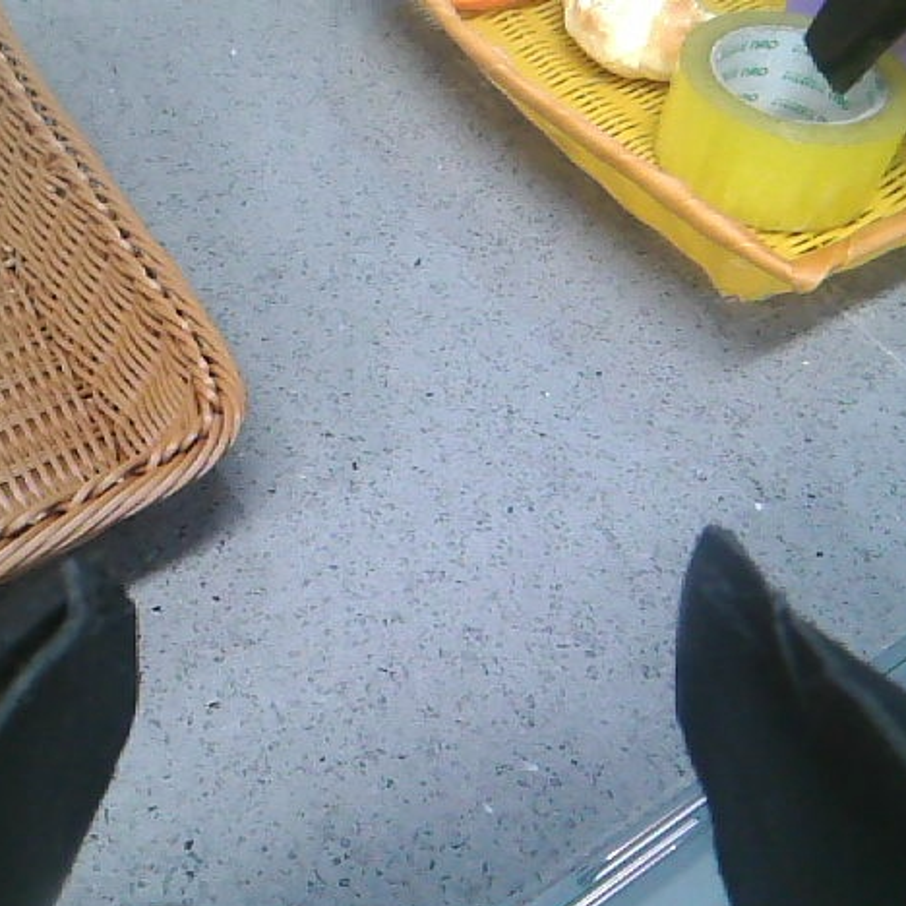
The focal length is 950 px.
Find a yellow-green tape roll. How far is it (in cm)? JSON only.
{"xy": [785, 153], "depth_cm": 41.6}
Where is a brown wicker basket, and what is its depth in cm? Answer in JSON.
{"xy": [24, 376], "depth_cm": 36.0}
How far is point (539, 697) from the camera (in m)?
0.313
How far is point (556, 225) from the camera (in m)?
0.455
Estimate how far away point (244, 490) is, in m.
0.354
